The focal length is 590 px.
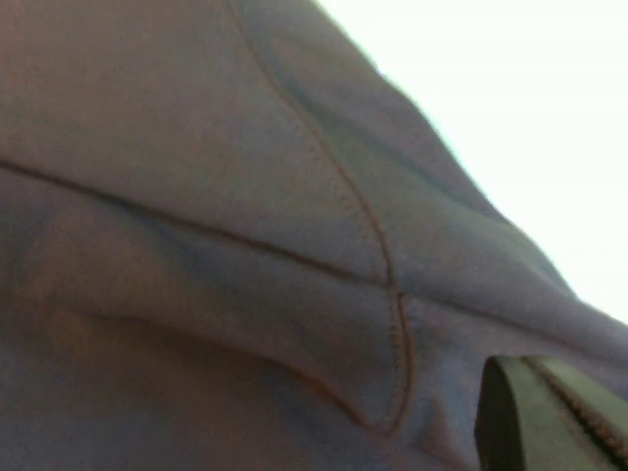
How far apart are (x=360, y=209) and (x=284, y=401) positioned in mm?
56

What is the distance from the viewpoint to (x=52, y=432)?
0.483ft

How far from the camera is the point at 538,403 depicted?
0.307ft

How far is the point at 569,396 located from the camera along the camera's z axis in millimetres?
95

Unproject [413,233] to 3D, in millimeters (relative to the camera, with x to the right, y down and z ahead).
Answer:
(26, 0, 155)

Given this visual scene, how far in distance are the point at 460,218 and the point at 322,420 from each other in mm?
66

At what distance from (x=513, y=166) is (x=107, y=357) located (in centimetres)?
12.6

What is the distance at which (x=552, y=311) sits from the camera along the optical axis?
162 mm

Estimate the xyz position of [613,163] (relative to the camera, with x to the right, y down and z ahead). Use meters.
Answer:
(0.092, -0.022, 0.184)

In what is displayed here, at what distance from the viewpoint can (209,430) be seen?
0.508 ft

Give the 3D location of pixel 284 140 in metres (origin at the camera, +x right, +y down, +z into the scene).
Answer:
(-0.007, -0.024, 0.152)

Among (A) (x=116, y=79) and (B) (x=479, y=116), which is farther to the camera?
(B) (x=479, y=116)

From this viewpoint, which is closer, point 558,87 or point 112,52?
point 112,52

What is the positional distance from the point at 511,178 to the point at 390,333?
61mm

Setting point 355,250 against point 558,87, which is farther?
point 558,87

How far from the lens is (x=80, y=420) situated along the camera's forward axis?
0.487 ft

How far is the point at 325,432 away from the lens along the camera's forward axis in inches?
6.30

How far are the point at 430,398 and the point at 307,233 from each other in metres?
0.056

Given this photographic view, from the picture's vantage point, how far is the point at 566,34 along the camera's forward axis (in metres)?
0.178

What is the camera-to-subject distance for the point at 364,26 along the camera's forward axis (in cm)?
16.7

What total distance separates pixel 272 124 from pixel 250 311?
0.048 metres
